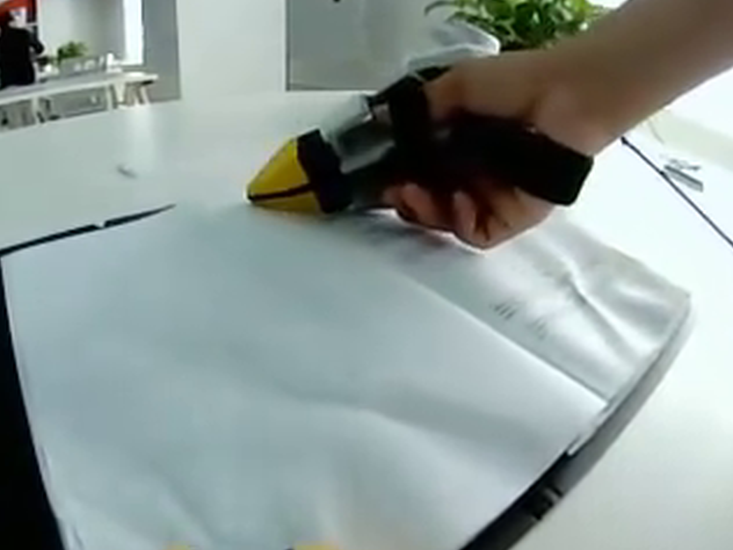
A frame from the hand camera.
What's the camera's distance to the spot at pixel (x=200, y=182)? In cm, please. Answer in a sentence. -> I'd estimate 40.9 cm.
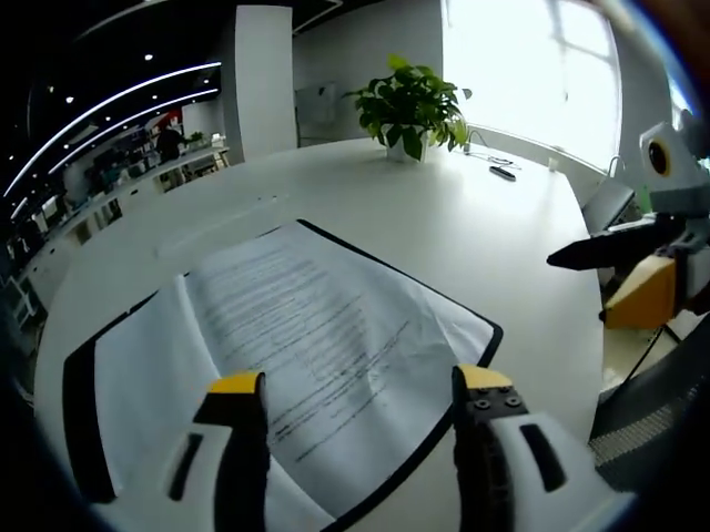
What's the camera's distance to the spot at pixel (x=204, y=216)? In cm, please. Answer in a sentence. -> I'd estimate 40.9 cm.
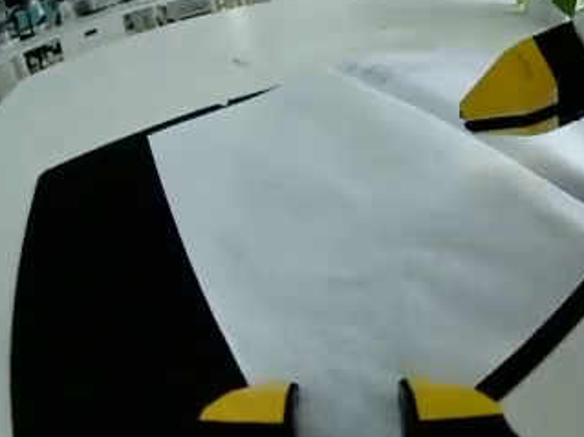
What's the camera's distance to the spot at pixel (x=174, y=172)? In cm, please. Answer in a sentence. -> I'd estimate 25.5 cm.
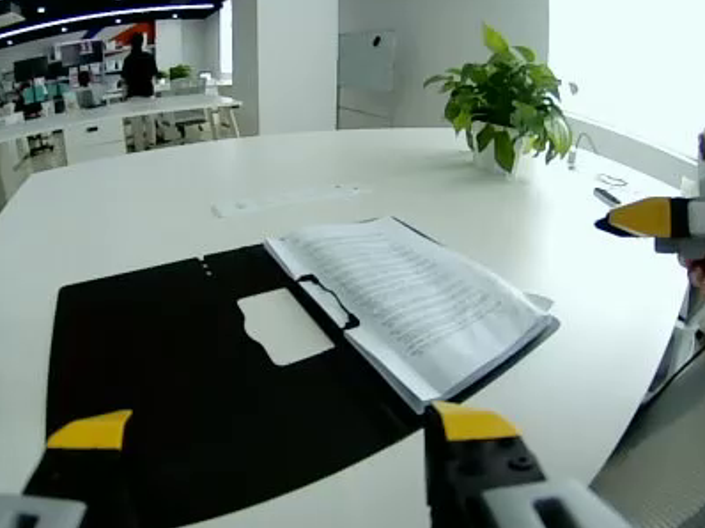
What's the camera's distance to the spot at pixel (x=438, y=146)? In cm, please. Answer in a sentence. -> I'd estimate 118.5 cm.
